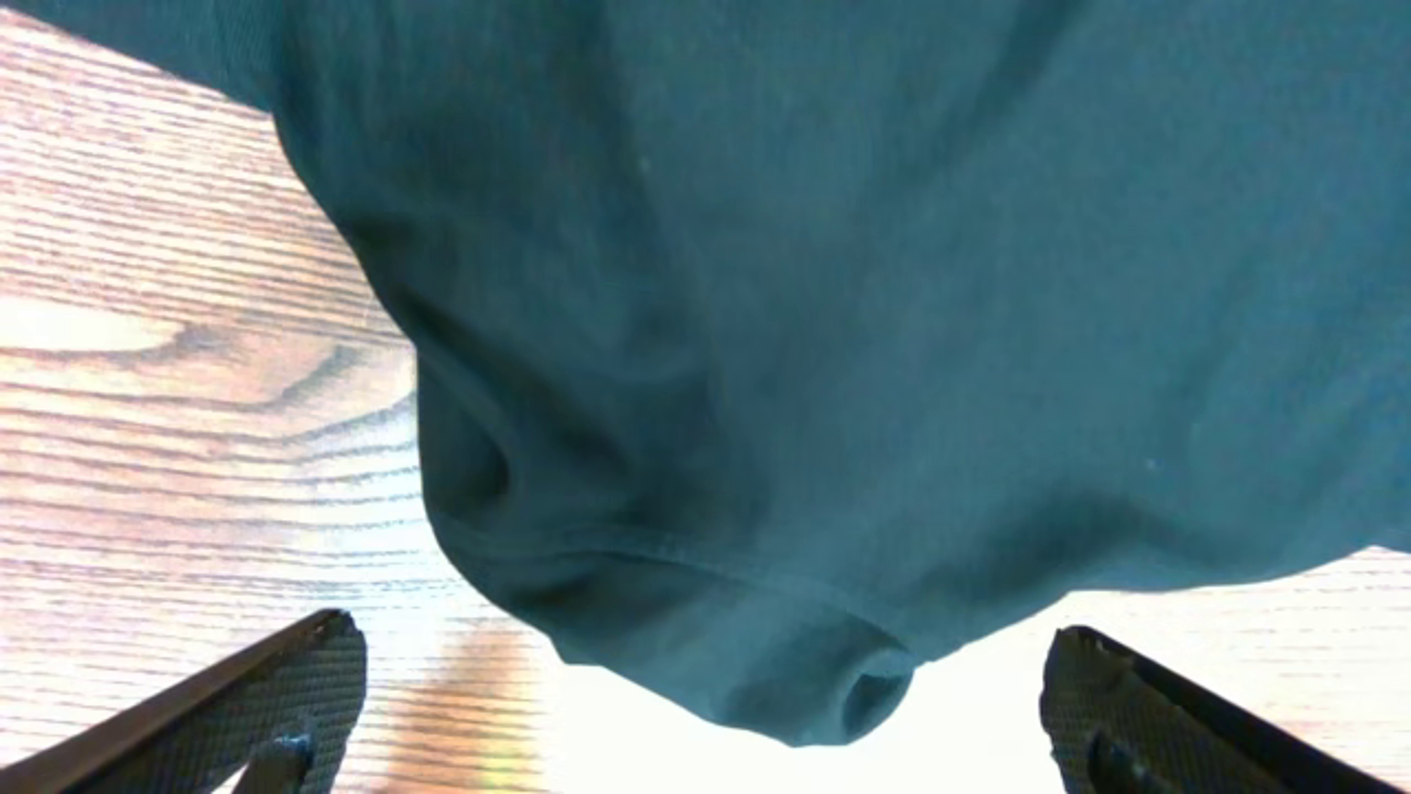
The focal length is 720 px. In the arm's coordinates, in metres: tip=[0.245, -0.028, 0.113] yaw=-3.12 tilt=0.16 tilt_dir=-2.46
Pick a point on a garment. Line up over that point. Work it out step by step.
Garment: at (894, 290)
Going straight down, the gripper lands at: (655, 385)
Gap right in the image ≈ 0.069 m
Gap up in the image ≈ 0.023 m
Image right, in the arm's axes = (cos(yaw), sin(yaw)) = (cos(-3.12), sin(-3.12)) = (-1.000, -0.022)
Image up, in the arm's axes = (-sin(yaw), cos(yaw)) = (0.022, -1.000)
Move = gap right × image right + gap up × image up = 0.069 × (-1.000, -0.022) + 0.023 × (0.022, -1.000) = (-0.068, -0.025) m
Target = tip + move = (0.245, -0.028) + (-0.068, -0.025) = (0.177, -0.053) m
Distance to move = √((-0.068)² + (-0.025)²) = 0.072 m
Lined up before the move (within 0.02 m)? 0.072 ≥ 0.02, so no
